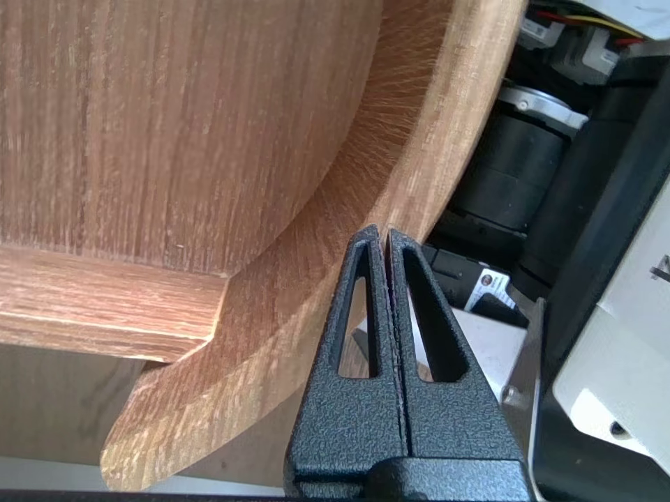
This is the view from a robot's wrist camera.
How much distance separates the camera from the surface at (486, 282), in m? About 0.52 meters
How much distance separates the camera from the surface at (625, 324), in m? About 0.18 meters
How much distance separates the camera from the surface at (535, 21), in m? About 0.48 meters
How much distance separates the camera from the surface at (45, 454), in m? About 0.78 meters
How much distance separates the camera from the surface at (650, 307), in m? About 0.17 meters
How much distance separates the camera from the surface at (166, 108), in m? About 0.20 meters
